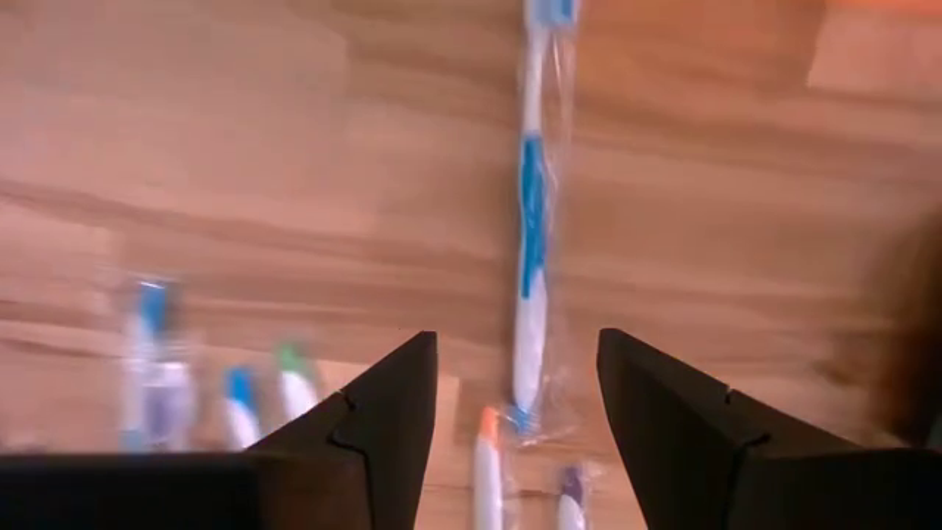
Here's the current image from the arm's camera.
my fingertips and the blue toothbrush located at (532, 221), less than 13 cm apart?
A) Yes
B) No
A

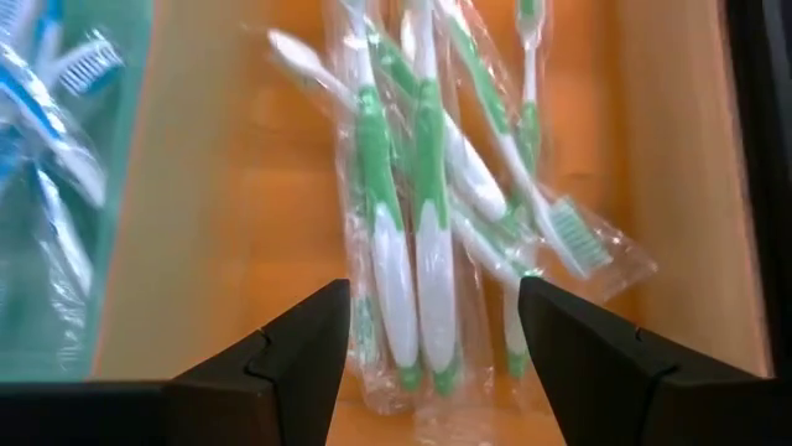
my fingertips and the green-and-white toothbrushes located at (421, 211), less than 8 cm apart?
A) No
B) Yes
B

